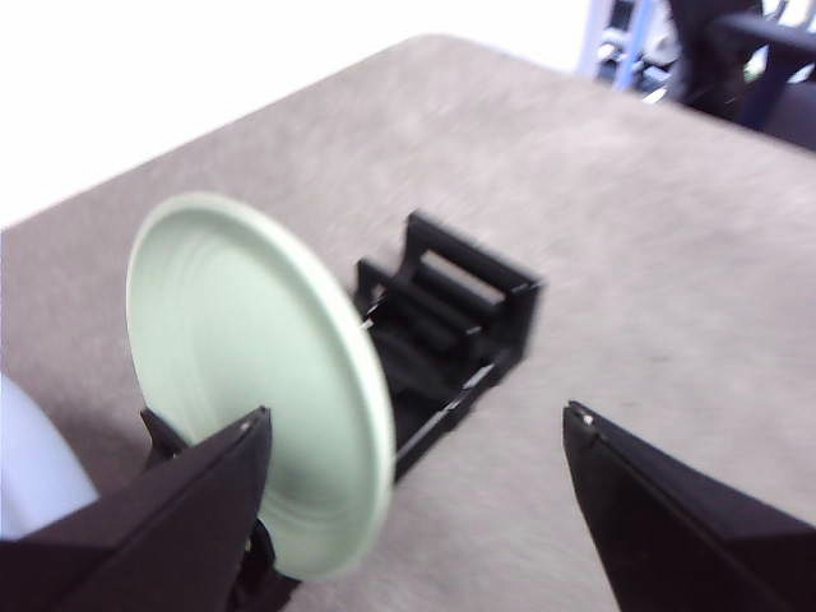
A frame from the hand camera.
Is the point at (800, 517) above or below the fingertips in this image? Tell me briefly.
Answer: In the image, the point at (800, 517) is below the fingertips.
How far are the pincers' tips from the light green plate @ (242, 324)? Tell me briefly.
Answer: 20.1 cm from the fingertips.
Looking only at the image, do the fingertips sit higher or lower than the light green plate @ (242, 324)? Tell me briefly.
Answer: In the image, the fingertips appear lower than the light green plate @ (242, 324).
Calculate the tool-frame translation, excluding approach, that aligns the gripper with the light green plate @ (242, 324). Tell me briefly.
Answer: Go 9.3 cm to the left and 4.6 cm down.
